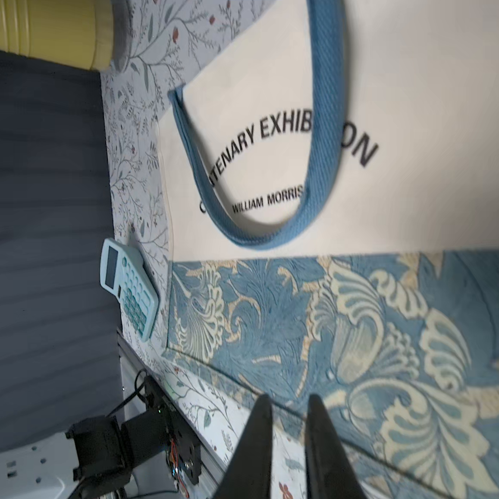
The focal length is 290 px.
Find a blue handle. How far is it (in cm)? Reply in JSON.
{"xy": [321, 13], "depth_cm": 14.5}
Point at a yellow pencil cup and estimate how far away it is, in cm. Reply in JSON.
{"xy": [51, 25], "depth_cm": 35.3}
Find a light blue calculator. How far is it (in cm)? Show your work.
Location: (123, 278)
Opposite edges: (108, 238), (148, 339)
Apparent size = sqrt((148 - 108)**2 + (339 - 238)**2) = 109 px
Physical size ~ 16.9 cm
Distance from the camera = focal length * physical size / apparent size = 290 * 16.9 / 109 = 45.0 cm
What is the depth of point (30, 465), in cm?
33.3
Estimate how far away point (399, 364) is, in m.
0.160
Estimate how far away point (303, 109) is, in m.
0.187
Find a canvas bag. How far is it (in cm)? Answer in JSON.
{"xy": [365, 307], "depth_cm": 17.1}
